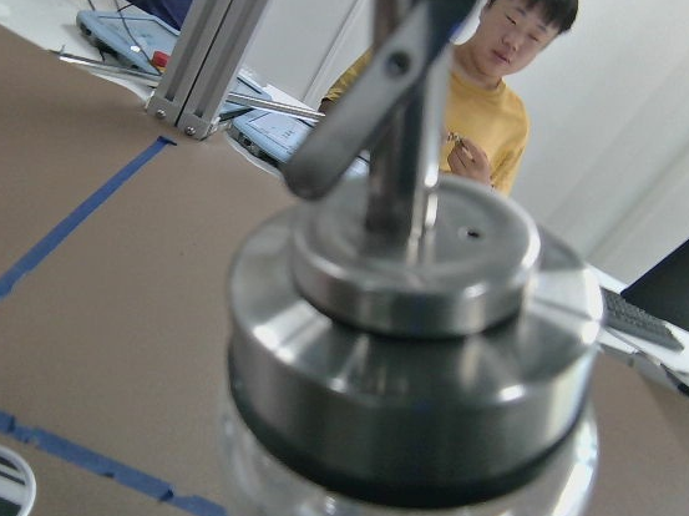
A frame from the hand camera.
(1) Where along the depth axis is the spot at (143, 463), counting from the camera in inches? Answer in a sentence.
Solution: From where the picture was taken, the spot at (143, 463) is about 10.7 in away.
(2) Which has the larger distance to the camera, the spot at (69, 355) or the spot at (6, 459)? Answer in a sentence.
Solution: Of the spot at (69, 355) and the spot at (6, 459), the camera is farther from the spot at (69, 355).
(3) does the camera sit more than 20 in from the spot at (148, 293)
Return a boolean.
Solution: False
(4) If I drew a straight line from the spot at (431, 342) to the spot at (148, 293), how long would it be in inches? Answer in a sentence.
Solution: A straight line from the spot at (431, 342) to the spot at (148, 293) would be 10.3 in long.
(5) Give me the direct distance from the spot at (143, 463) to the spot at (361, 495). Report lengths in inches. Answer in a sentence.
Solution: The vector from the spot at (143, 463) to the spot at (361, 495) has a length of 7.0 in.
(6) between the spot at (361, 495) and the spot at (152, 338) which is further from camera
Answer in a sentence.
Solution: Of the two, the spot at (361, 495) and the spot at (152, 338), the farther is the spot at (152, 338).
